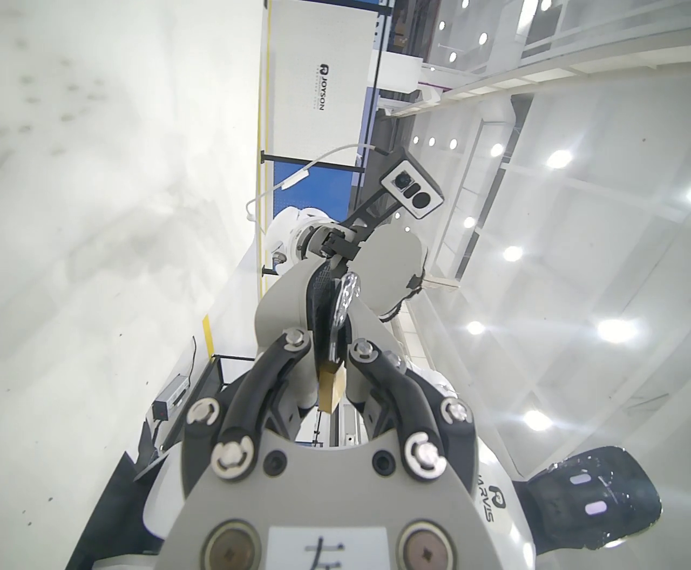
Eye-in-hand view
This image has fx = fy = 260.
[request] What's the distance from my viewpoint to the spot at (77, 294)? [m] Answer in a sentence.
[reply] From where the picture was taken, the spot at (77, 294) is about 0.177 m away.
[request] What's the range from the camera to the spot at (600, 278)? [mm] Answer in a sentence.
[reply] The estimated depth of the spot at (600, 278) from the camera is 3223 mm.
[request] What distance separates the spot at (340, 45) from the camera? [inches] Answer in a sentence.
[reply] The spot at (340, 45) is at a depth of 83.5 in.
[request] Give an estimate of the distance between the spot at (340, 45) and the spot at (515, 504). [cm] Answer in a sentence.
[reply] The distance from the spot at (340, 45) to the spot at (515, 504) is 298.6 cm.
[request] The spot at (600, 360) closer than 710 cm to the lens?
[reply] yes
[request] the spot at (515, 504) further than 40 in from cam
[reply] no
